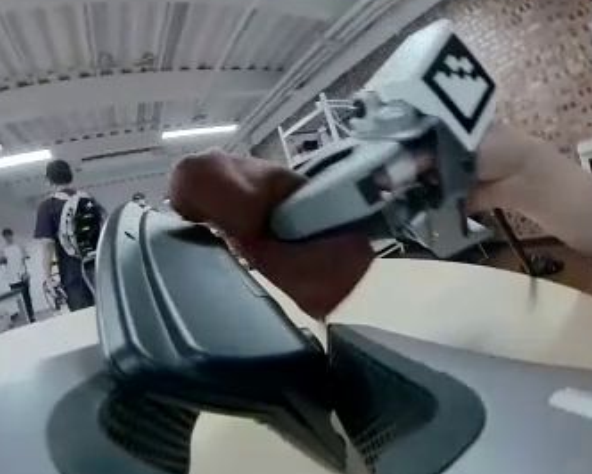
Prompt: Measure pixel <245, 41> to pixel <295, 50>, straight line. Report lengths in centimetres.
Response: around 80.8 centimetres

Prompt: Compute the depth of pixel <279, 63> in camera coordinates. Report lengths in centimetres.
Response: around 340.9 centimetres

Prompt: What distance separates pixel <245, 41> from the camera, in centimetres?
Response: around 269.1 centimetres

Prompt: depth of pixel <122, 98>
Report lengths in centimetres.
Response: around 255.2 centimetres

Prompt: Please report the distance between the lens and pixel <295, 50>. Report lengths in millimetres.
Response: around 3174 millimetres

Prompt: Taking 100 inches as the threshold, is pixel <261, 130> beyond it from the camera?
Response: yes

